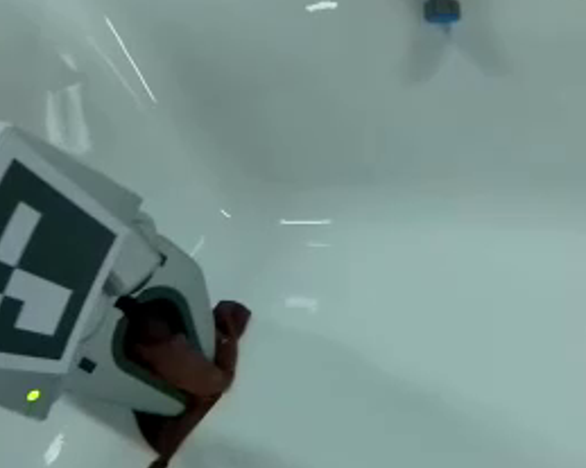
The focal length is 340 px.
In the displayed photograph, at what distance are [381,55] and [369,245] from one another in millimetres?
150

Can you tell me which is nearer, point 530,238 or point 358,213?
point 530,238

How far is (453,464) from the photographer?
135 mm

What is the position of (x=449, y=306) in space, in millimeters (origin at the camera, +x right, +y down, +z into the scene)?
(106, 45, 215)

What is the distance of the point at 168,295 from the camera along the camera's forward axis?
0.184 meters

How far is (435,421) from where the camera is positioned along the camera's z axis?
0.516ft

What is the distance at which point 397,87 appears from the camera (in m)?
0.262

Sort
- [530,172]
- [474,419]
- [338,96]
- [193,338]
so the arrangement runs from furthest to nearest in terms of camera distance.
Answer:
1. [338,96]
2. [530,172]
3. [193,338]
4. [474,419]

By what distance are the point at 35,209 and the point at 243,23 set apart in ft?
0.901

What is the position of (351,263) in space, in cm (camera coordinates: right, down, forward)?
(4.7, 2.3, 27.6)

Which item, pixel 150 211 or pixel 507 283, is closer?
pixel 507 283

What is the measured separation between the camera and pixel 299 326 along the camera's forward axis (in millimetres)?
243

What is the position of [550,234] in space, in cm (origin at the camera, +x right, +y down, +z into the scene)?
(19.6, -1.1, 22.8)

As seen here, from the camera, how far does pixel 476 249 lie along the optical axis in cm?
24.8

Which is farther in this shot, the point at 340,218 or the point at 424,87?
the point at 340,218

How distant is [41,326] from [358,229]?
0.256m

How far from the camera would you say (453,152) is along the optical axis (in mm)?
260

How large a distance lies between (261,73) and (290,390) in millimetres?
264

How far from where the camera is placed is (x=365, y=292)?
0.248m

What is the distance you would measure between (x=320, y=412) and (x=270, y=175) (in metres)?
0.230

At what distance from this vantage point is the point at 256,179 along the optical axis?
34.7cm

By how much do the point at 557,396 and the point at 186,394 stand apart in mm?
227

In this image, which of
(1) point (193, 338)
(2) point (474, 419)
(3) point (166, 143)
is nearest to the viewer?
(2) point (474, 419)
